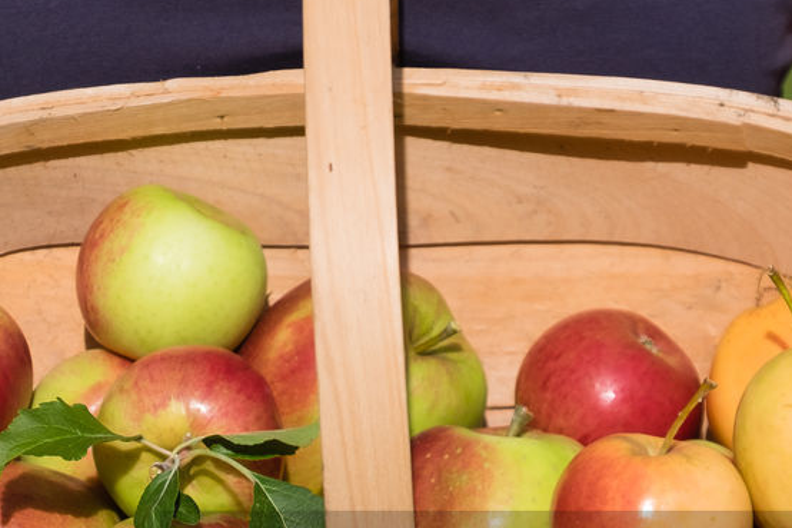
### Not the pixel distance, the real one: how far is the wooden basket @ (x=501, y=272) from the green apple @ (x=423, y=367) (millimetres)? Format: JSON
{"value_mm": 61}

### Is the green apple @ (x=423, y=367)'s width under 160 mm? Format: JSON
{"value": true}

